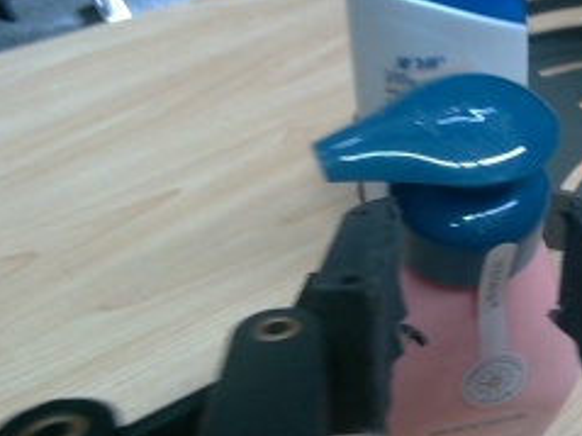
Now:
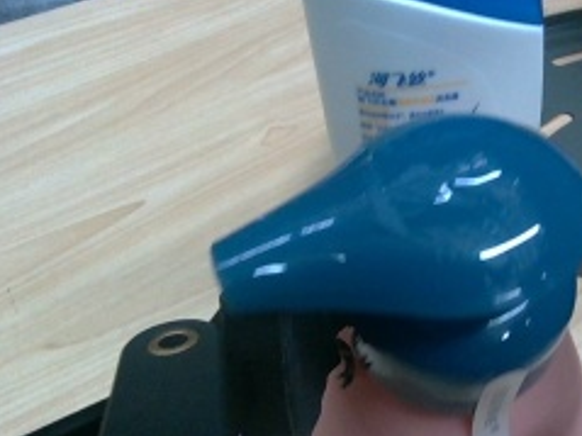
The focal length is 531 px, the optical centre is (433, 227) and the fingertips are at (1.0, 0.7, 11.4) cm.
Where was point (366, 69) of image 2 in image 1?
[393, 55]
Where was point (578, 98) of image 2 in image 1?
[561, 104]
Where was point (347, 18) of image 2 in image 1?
[381, 16]
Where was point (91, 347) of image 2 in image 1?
[139, 309]
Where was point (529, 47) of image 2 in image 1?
[516, 41]
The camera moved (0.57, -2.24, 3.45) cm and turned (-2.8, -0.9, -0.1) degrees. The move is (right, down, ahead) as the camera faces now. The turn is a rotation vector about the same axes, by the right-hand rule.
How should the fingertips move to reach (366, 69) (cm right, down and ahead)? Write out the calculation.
Match in image 1: (393, 55)
Lens distortion: small
With the camera's turn undone = (393, 55) rotated by (2.8, 0.9, 0.1) degrees = (401, 26)
Disparity in y = 26 − 69 = -43 px
Pixels from centre = 26 − 227 = -201 px
Depth = (focal length × move down − pixels from centre × move ahead) ÷ disparity = (531 × (-2.24) − (-201) × 3.45) ÷ (-43) = (-1189.44 − (-693.45)) ÷ (-43) = -495.99 ÷ (-43) = 11.5 cm
Right of the camera = (x − centre x) × depth ÷ focal length = (366 − 433) × 11.5 ÷ 531 = -1.5 cm
Down from the camera = (y − centre y) × depth ÷ focal length = (69 − 227) × 11.5 ÷ 531 = -3.4 cm
Offset = (right, down, depth) − fingertips = (-1.5, -3.4, 11.5) − (1.0, 0.7, 11.4) = (-2.5, -4.1, 0.1) cm
Between the fingers? no
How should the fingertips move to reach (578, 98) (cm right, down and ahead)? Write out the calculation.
Match in image 1: (561, 104)
Lens distortion: small
With the camera's turn undone = (561, 104) rotated by (2.8, 0.9, 0.1) degrees = (572, 76)
Disparity in y = 76 − 98 = -22 px
Pixels from centre = 76 − 227 = -151 px
Depth = (focal length × move down − pixels from centre × move ahead) ÷ disparity = (531 × (-2.24) − (-151) × 3.45) ÷ (-22) = (-1189.44 − (-520.95)) ÷ (-22) = -668.49 ÷ (-22) = 30.4 cm
Right of the camera = (x − centre x) × depth ÷ focal length = (578 − 433) × 30.4 ÷ 531 = 8.3 cm
Down from the camera = (y − centre y) × depth ÷ focal length = (98 − 227) × 30.4 ÷ 531 = -7.4 cm
Offset = (right, down, depth) − fingertips = (8.3, -7.4, 30.4) − (1.0, 0.7, 11.4) = (7.3, -8.1, 19.0) cm
Between the fingers? no
